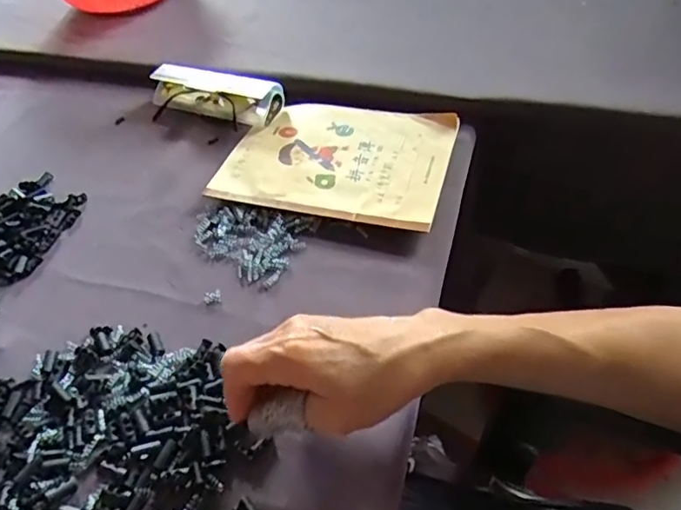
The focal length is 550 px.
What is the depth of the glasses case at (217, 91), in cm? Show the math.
Opposite edges: (149, 78), (285, 101)
Actual span ≈ 14.8 cm
Span in the image = √((285 - 149)² + (101 - 78)²) = 138 px
Distance = focal length × actual span / span in the image = 550 × 14.8 / 138 = 59.0 cm
